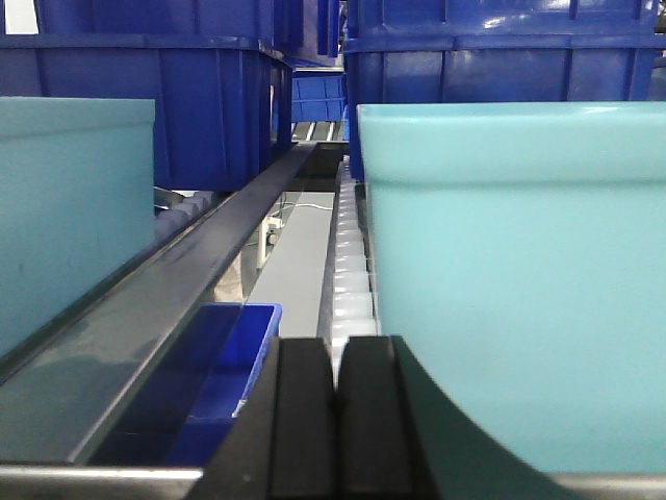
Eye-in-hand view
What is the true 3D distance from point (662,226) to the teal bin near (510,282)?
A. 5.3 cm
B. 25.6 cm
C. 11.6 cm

A.

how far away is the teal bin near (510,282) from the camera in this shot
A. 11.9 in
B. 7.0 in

B.

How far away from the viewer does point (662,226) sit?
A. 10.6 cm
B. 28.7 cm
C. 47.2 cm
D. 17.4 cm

D.

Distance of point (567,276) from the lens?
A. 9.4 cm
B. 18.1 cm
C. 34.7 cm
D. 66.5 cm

B.

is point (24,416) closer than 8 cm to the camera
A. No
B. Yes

A.

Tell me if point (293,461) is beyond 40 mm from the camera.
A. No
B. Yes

B.

